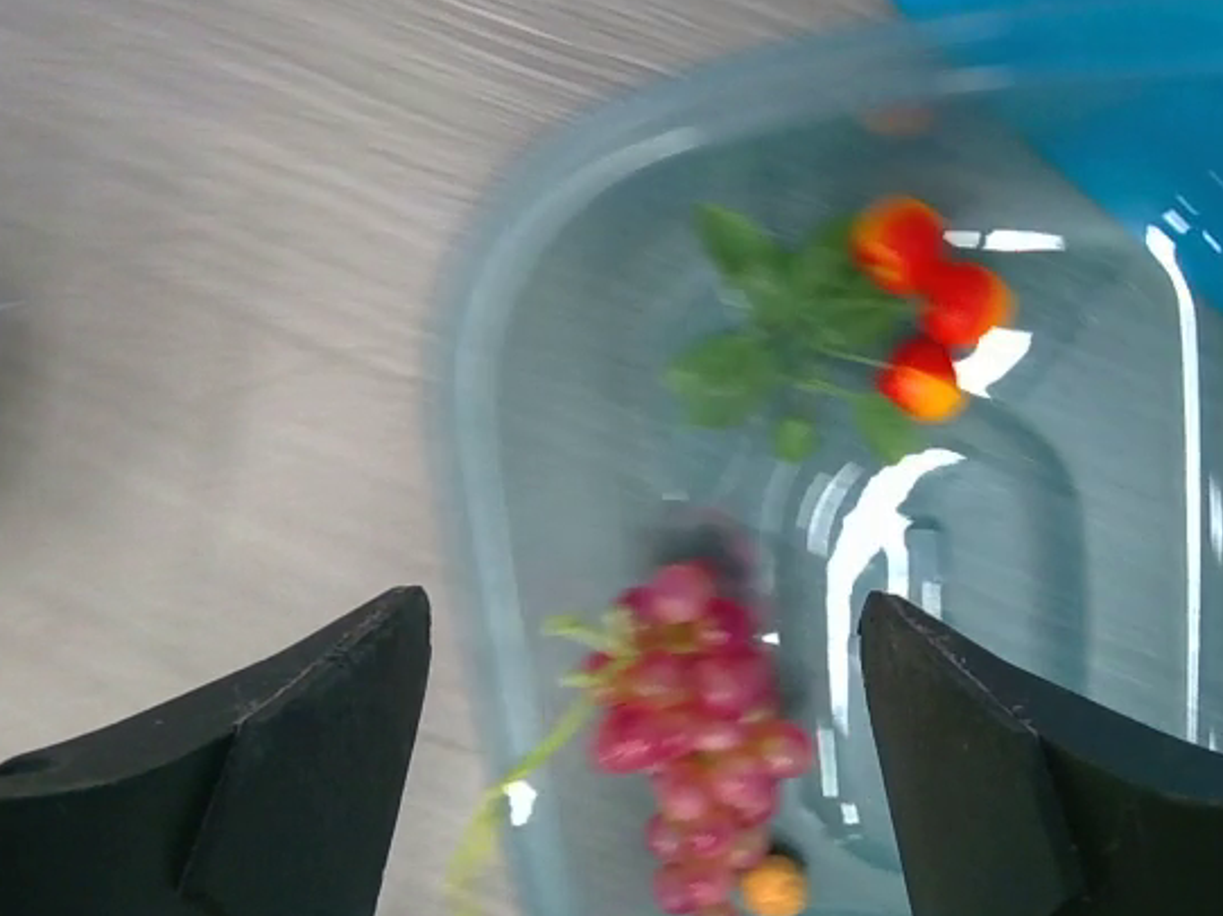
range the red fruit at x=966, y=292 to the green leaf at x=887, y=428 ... 2 inches
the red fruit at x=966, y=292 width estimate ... 1 inch
